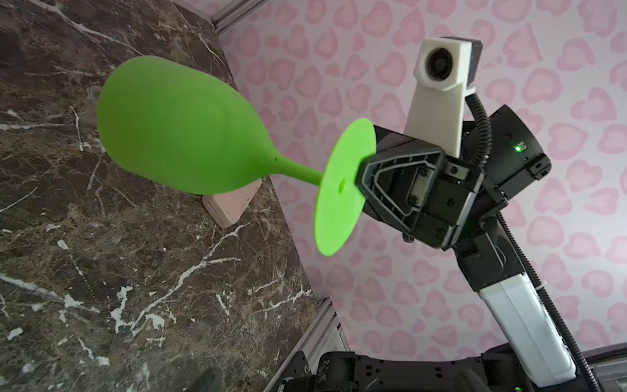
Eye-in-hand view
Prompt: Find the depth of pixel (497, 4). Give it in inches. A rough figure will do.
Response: roughly 25 inches

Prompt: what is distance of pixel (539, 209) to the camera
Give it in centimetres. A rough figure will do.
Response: roughly 66 centimetres

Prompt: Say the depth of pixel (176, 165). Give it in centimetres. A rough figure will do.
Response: roughly 20 centimetres

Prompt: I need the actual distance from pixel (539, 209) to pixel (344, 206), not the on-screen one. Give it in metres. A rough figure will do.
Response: roughly 0.67 metres

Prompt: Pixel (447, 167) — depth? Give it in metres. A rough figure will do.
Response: roughly 0.25 metres

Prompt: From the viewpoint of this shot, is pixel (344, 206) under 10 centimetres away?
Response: no

